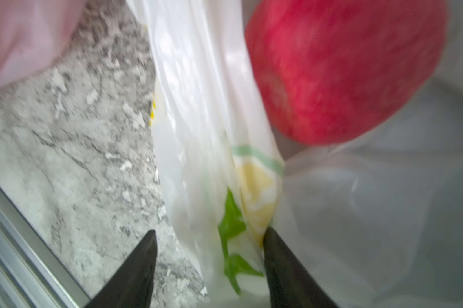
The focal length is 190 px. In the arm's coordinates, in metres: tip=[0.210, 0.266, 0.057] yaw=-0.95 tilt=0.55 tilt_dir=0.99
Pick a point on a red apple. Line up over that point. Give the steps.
Red apple: at (343, 58)
Where the gripper would land: (227, 207)
Gap right in the image ≈ 0.051 m
Gap up in the image ≈ 0.074 m
Image right, in the arm's axes = (cos(yaw), sin(yaw)) = (cos(-0.95), sin(-0.95)) = (0.582, -0.813)
Image up, in the arm's axes = (-sin(yaw), cos(yaw)) = (0.813, 0.582)
Move = gap right · image right + gap up · image up = 0.051 · (0.582, -0.813) + 0.074 · (0.813, 0.582) = (0.090, 0.002) m
New position = tip + move = (0.210, 0.266) + (0.090, 0.002) = (0.300, 0.268) m
Length of the move = √(0.090² + 0.002²) = 0.090 m
Lined up before the move (within 0.02 m)? 0.090 ≥ 0.02, so no
